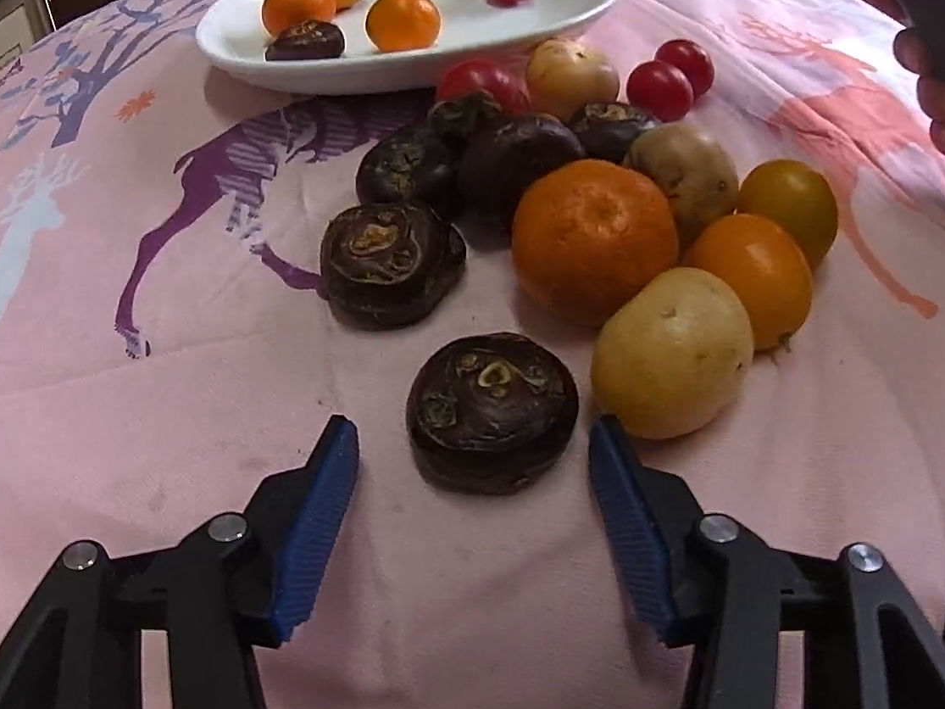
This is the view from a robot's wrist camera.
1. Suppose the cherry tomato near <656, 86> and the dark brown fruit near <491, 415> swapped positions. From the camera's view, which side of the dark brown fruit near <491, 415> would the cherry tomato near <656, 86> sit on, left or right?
Left
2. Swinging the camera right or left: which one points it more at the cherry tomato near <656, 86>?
Right
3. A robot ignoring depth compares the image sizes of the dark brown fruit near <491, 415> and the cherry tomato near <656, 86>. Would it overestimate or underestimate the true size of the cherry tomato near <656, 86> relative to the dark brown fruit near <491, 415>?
Underestimate
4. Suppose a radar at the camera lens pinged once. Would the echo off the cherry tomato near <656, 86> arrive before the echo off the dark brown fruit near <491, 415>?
No
